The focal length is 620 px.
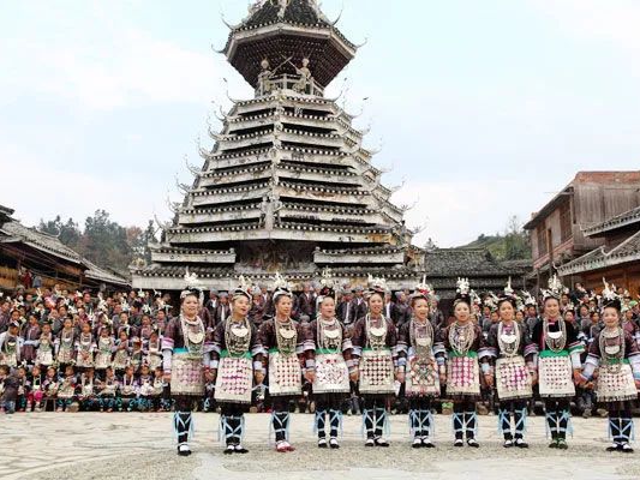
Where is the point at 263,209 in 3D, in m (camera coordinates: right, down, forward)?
(-2.18, -1.18, 23.92)

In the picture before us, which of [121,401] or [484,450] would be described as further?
[121,401]

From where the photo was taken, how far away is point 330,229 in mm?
23969

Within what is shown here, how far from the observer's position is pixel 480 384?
8979 mm

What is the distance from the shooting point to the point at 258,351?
8.29 metres

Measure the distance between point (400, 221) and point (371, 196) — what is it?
12.6 ft

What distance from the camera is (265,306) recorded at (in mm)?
12272

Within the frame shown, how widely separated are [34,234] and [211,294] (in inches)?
841

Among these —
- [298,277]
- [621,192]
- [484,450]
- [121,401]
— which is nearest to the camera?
[484,450]

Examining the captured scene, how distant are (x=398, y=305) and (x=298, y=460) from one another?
7.09 meters

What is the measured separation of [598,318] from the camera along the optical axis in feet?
45.7

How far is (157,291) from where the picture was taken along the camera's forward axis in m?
23.0

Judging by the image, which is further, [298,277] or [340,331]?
[298,277]

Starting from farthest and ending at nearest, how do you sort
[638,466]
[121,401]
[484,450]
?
[121,401] > [484,450] > [638,466]

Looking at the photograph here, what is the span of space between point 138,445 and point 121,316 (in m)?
8.50

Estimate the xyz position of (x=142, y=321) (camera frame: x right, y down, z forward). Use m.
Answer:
(-4.77, 2.18, 16.67)

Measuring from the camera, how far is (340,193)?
2519 centimetres

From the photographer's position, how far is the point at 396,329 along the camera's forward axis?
9025 millimetres

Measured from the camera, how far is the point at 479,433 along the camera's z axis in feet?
34.7

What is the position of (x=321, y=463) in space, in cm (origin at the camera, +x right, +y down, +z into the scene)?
(1, 246, 682)

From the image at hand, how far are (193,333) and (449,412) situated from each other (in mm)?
9211

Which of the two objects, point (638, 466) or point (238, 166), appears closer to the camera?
point (638, 466)

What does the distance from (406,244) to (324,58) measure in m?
10.6
